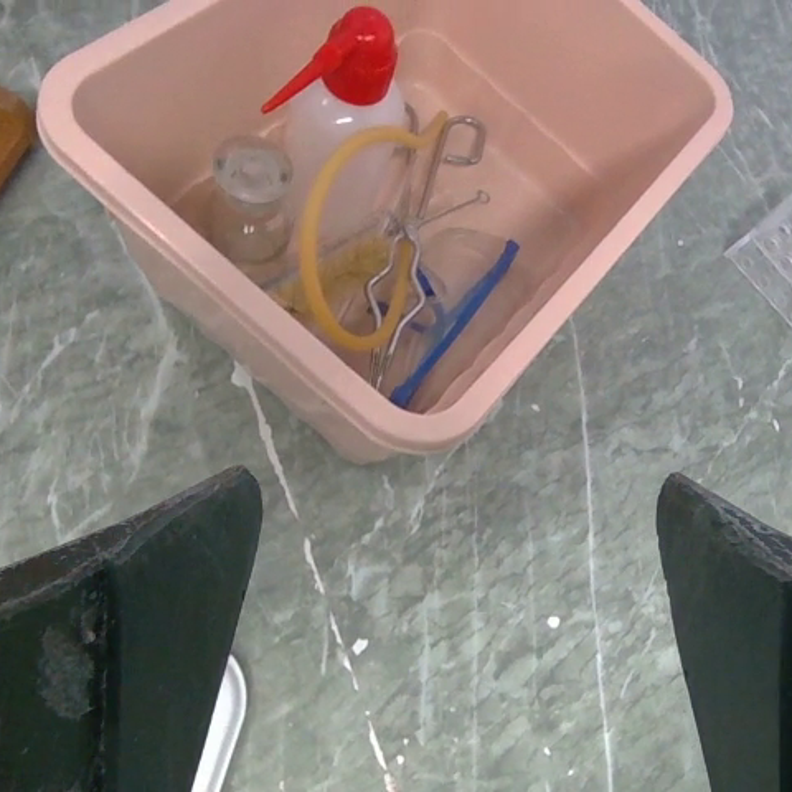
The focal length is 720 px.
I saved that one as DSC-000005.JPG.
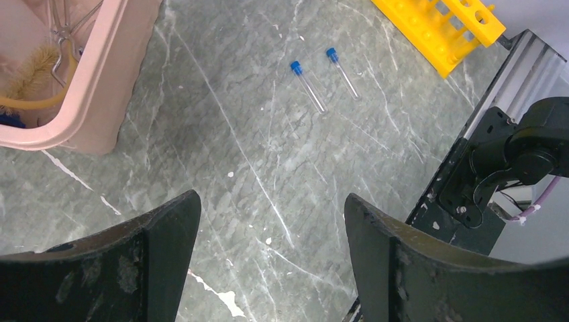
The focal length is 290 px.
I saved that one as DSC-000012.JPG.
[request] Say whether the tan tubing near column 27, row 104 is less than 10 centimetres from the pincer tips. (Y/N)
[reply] N.
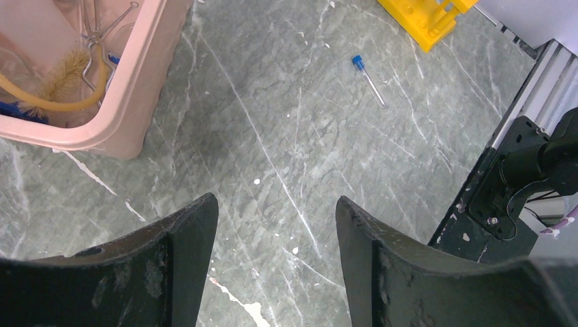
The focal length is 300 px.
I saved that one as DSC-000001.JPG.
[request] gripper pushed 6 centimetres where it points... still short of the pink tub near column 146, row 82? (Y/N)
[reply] Y.
